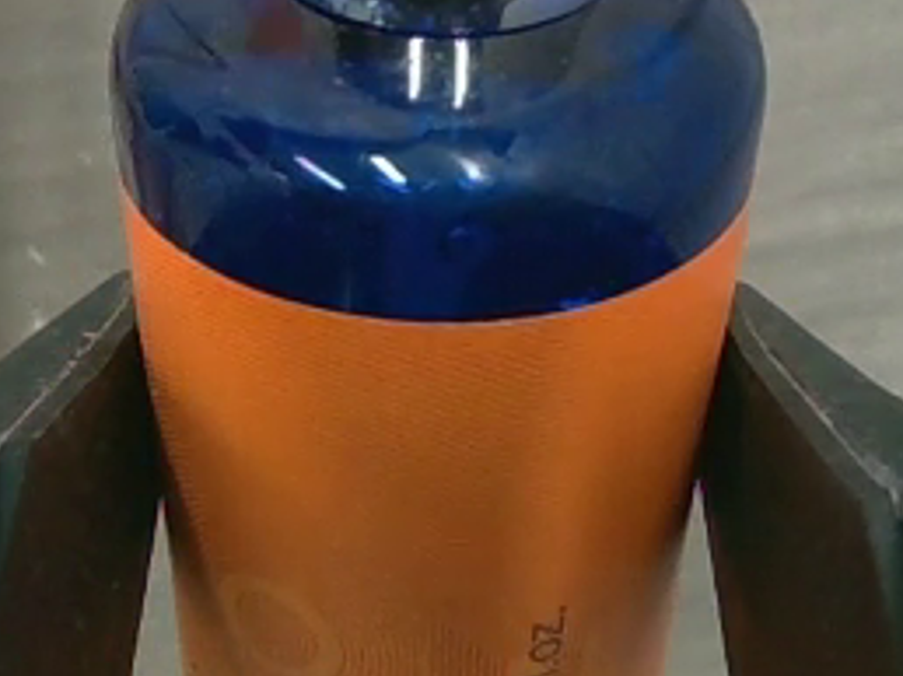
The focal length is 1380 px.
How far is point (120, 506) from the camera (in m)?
0.125
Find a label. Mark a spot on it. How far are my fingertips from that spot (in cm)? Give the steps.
Where the fingertips would meet: at (430, 310), depth: about 14.9 cm
Label: at (425, 516), depth: about 11.3 cm
Forward = object depth - fingertip depth = 11.3 - 14.9 = -3.6 cm
Right of the fingertips: about 0.0 cm
Down from the fingertips: about 1.3 cm
Distance = sqrt(forward^2 + right^2 + down^2) = sqrt((-3.6)^2 + 0.0^2 + 1.3^2) = 3.8 cm
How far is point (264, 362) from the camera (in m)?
0.108
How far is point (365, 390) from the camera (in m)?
0.106
